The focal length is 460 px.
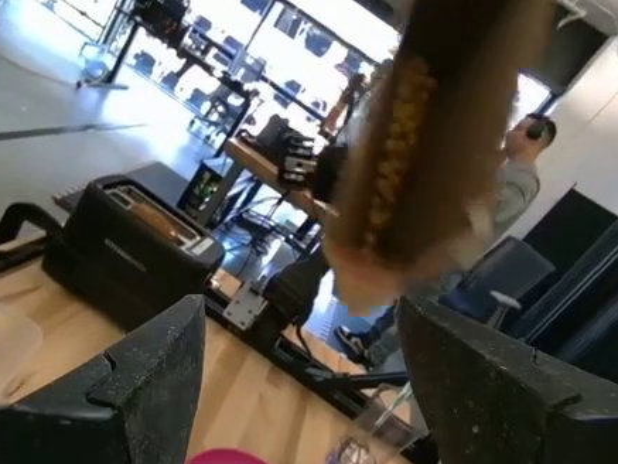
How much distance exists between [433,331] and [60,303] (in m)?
0.66

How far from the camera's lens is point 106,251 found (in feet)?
2.06

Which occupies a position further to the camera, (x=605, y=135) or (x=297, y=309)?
(x=605, y=135)

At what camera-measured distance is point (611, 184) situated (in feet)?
14.40

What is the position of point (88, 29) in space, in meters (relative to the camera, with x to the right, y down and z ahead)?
(-2.240, -2.065, 4.434)

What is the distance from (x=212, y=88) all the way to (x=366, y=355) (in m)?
3.05

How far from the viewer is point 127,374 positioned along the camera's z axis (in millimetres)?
65

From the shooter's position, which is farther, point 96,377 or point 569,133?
point 569,133

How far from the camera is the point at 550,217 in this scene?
4.57 metres

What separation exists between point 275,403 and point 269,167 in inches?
61.41

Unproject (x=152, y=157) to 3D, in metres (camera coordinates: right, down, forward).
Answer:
(-1.363, -0.644, 3.852)

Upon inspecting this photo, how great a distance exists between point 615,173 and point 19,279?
16.192 feet

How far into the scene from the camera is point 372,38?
445.7 centimetres

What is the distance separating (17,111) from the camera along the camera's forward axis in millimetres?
2995

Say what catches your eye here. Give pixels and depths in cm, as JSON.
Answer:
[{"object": "black toaster", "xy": [133, 239], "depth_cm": 62.0}]

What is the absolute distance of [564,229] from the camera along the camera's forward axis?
4.48 m

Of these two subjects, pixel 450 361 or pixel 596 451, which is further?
pixel 450 361

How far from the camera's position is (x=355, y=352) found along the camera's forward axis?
2951 millimetres
